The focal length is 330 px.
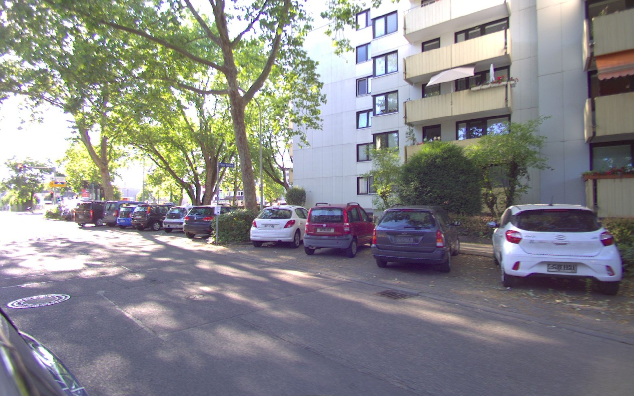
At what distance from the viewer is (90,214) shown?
2310 centimetres

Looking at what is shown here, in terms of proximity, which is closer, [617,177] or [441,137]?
[617,177]

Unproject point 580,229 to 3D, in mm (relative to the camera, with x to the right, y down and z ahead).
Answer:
(4379, 520, 5384)

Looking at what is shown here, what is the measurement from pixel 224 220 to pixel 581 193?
14056 millimetres

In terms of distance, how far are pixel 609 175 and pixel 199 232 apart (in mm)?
15346

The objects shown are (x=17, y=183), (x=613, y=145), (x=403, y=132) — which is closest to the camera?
(x=613, y=145)

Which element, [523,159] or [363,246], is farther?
[523,159]

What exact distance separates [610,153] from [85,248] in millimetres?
20764

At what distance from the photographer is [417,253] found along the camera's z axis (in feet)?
22.4

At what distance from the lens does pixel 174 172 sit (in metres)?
41.0

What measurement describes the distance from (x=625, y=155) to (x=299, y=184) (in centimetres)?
2334

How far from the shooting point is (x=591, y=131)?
37.7 feet

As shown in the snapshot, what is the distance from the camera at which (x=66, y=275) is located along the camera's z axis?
7712 millimetres

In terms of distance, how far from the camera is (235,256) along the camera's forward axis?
36.2 feet

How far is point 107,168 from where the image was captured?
2915 cm

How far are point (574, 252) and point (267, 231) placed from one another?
8.19 metres

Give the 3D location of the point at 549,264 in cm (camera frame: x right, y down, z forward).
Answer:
(390, 107, 540)

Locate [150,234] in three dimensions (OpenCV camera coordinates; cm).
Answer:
(-935, 209, 1901)

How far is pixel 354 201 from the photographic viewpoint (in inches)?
1106

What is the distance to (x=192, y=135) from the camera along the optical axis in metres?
39.9

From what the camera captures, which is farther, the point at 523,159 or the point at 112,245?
the point at 112,245

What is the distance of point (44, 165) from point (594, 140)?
89065 mm

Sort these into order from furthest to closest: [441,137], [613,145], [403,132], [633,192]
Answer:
1. [441,137]
2. [403,132]
3. [613,145]
4. [633,192]
